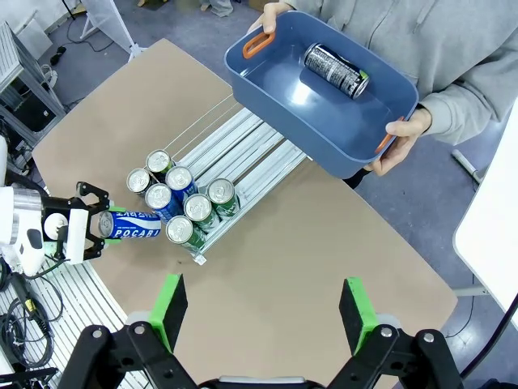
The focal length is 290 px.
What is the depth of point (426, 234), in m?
1.540
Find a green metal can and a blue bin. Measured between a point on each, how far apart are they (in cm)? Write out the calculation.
Green metal can: at (198, 208), depth ≈ 52.8 cm
Blue bin: at (337, 129), depth ≈ 50.9 cm
Difference in the image plane ≈ 29.2 cm
Depth difference = 52.8 − 50.9 = 1.9 cm
Total distance = √(difference in the image plane² + depth difference²) = √(29.2² + 1.9²) = 29.3 cm
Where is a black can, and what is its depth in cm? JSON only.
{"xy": [322, 61], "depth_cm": 49.7}
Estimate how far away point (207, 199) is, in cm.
53.2
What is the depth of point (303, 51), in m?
0.554
